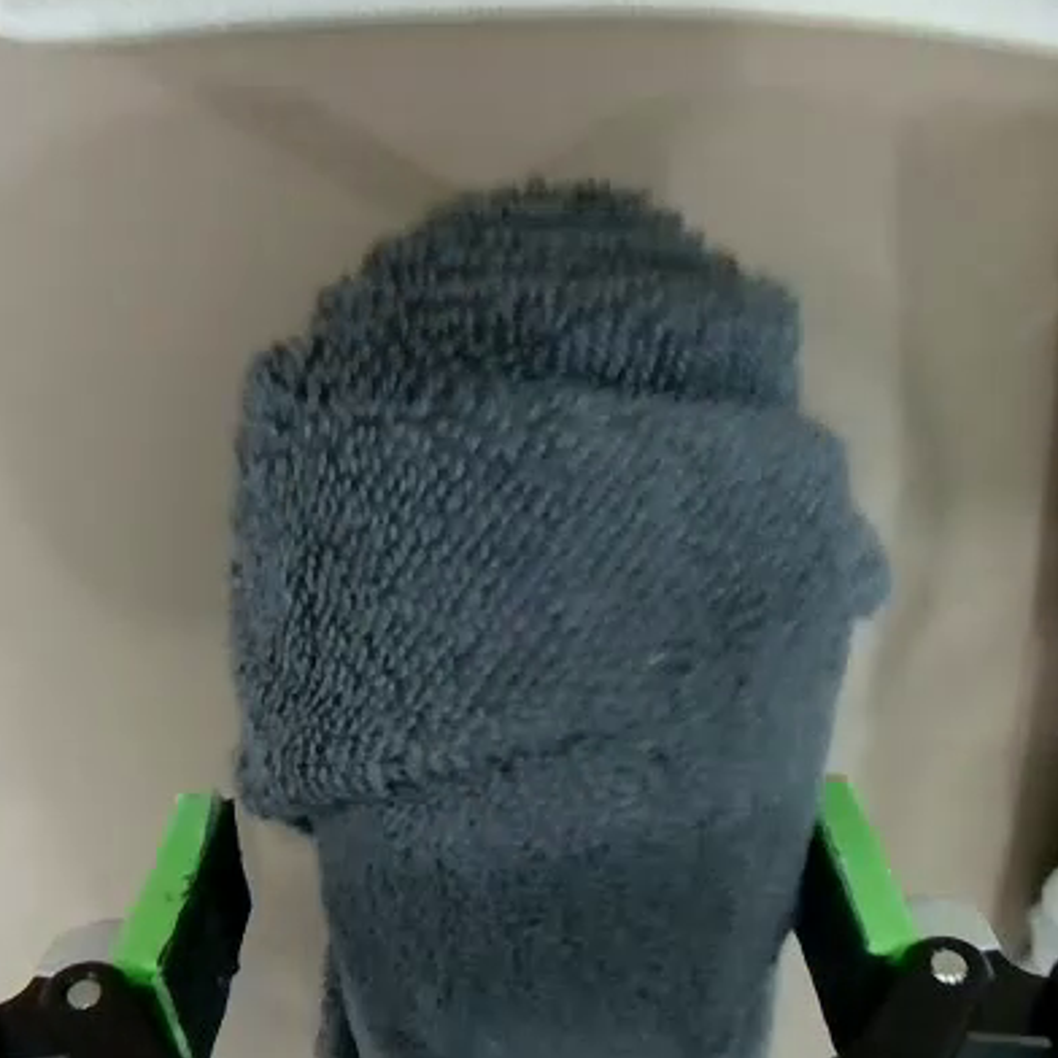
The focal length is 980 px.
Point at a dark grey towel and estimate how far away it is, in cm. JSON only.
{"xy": [560, 565], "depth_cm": 9.8}
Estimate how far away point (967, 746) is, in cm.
20.4
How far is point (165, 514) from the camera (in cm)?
15.0
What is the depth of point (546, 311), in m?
0.099
